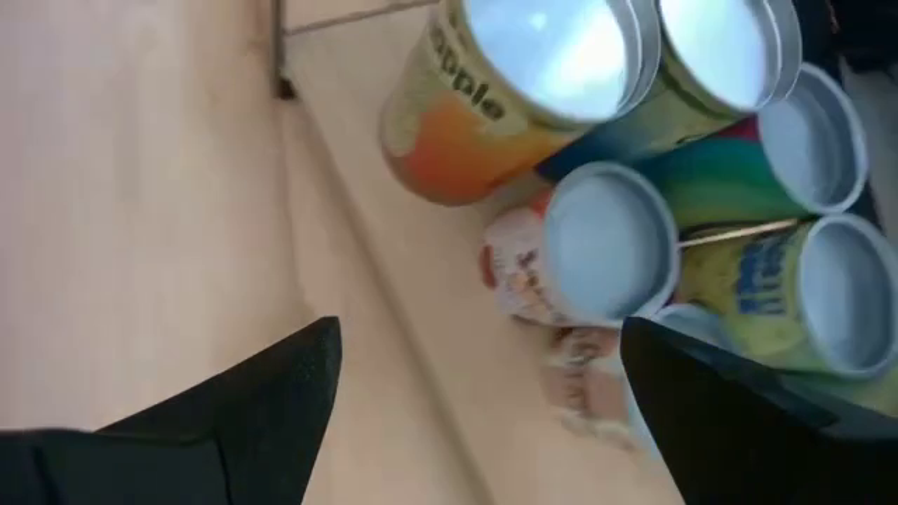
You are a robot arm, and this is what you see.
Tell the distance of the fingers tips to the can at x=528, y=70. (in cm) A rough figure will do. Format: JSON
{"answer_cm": 8}

